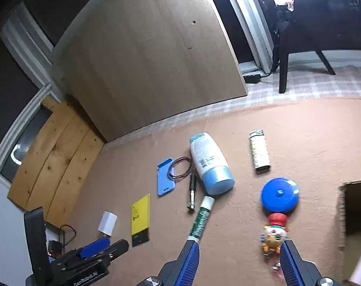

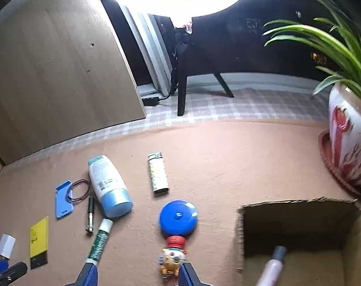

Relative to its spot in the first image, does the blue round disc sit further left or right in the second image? left
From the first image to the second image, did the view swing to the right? yes
